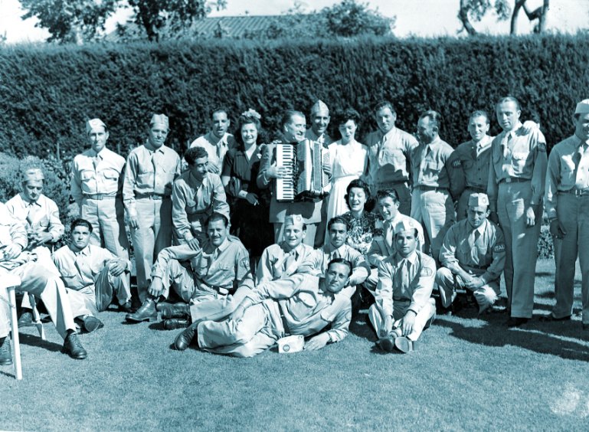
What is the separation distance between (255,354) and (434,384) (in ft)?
4.80

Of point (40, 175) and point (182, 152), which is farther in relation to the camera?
point (182, 152)

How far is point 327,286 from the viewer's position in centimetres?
552

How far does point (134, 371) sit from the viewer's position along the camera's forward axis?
4816mm

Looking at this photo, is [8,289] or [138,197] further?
[138,197]

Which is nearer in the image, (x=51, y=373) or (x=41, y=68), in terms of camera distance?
(x=51, y=373)

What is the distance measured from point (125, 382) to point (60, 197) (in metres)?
4.93

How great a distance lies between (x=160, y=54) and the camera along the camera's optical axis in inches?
450

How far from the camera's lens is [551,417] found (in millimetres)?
3887

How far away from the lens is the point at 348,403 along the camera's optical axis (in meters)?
4.14

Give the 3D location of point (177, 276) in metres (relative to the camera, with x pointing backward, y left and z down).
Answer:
(-6.24, 1.14, 0.58)

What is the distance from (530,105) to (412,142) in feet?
15.5

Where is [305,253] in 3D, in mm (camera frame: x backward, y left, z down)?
(-5906, -98, 348)

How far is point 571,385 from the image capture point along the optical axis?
440 centimetres

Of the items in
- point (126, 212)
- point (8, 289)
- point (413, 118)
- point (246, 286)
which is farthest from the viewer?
point (413, 118)

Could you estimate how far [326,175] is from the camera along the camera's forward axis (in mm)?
6406

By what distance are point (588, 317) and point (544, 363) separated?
3.43ft

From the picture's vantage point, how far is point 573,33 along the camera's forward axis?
1102 centimetres

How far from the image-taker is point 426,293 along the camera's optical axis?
18.0 ft

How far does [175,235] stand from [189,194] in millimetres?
480

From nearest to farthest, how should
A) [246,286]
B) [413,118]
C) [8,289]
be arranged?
1. [8,289]
2. [246,286]
3. [413,118]

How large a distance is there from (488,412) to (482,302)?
222cm

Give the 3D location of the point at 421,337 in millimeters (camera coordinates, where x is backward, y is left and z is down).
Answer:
(-5508, -1089, 1040)
